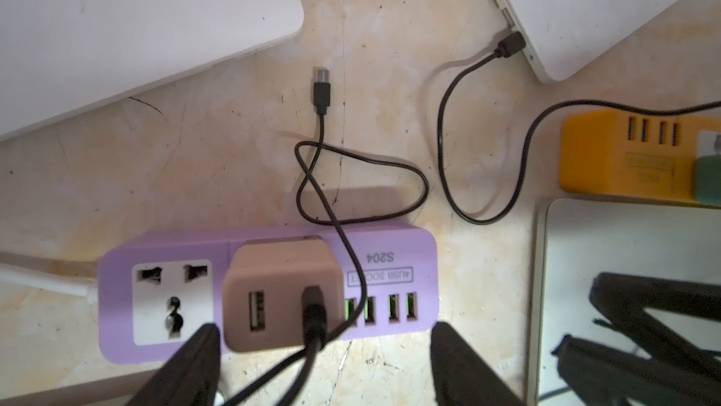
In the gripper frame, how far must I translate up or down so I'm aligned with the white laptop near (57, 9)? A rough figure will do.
9 cm up relative to the gripper axis.
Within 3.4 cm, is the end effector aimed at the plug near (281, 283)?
Yep.
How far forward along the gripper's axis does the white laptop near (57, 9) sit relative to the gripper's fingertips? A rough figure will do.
9 cm.
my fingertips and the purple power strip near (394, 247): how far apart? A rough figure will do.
I'd put it at 6 cm.
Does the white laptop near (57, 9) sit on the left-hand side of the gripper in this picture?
Yep.
